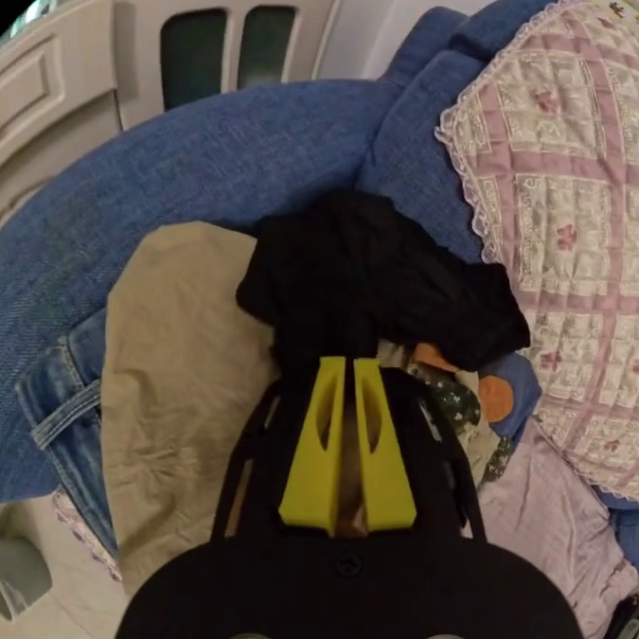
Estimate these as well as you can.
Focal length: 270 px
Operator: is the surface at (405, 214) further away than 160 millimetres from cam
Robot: Yep.
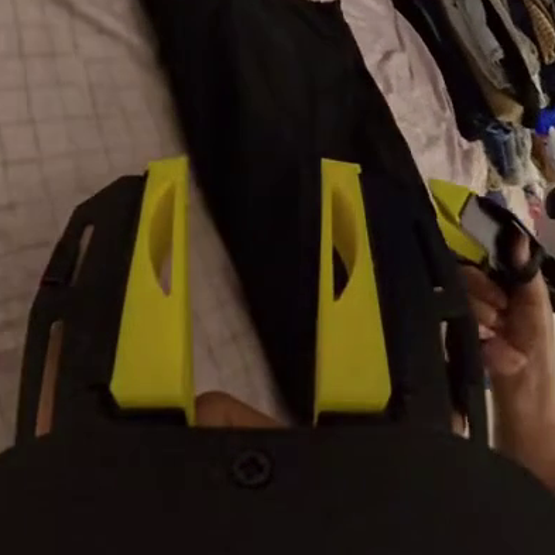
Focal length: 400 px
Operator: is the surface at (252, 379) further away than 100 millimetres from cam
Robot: Yep.
